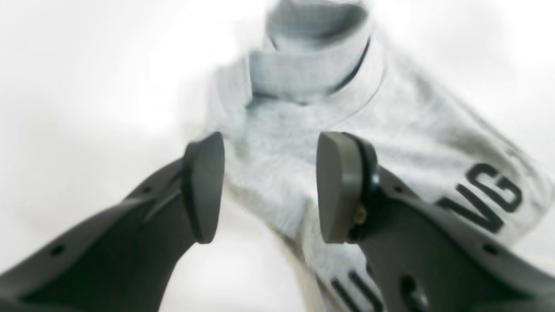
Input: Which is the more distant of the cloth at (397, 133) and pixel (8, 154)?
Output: pixel (8, 154)
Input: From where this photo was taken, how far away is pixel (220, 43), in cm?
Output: 23
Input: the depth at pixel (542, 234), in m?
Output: 0.19
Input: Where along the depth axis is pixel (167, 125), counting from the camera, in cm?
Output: 23
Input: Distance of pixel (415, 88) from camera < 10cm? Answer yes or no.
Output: no
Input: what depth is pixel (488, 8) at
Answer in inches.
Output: 9
